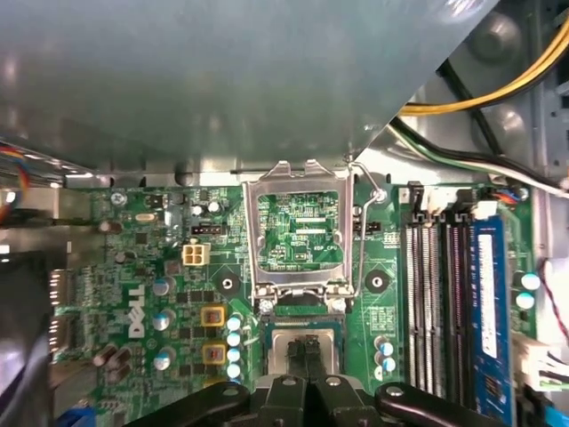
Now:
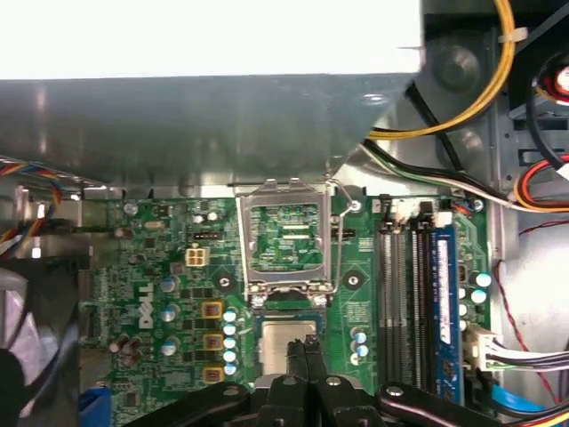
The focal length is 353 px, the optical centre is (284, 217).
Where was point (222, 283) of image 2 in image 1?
[225, 285]
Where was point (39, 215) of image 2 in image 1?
[5, 203]
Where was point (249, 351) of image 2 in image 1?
[256, 365]
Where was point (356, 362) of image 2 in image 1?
[381, 377]
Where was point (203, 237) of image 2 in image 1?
[202, 232]
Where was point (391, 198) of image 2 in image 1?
[422, 186]
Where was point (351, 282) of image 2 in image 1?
[375, 284]
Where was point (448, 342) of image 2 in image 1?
[494, 355]
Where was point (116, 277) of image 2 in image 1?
[103, 279]
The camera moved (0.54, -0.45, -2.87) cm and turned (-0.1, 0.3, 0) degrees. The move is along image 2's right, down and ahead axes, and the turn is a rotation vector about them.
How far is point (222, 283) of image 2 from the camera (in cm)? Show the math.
Same point in image 1: (225, 285)
Lens distortion: small
Corrected for the turn = (225, 285) rotated by (0.1, -0.3, 0) degrees = (223, 284)
Shift in x = 223 - 222 = 1 px, too small to triangulate
Estimated depth ~ 20.5 cm
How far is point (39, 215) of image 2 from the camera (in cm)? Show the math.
Same point in image 1: (5, 203)
Lens distortion: small
Corrected for the turn = (5, 203) rotated by (0.1, -0.3, 0) degrees = (2, 202)
Shift in x = 2 - 39 = -37 px
Pixels from centre = 2 - 284 = -282 px
Depth = (focal length * move right - pixels from centre * move ahead) / shift = (353 * 0.54 - (-282) * (-2.87)) / (-37) = (190.62 - 809.34) / (-37) = -618.72 / (-37) = 16.7 cm
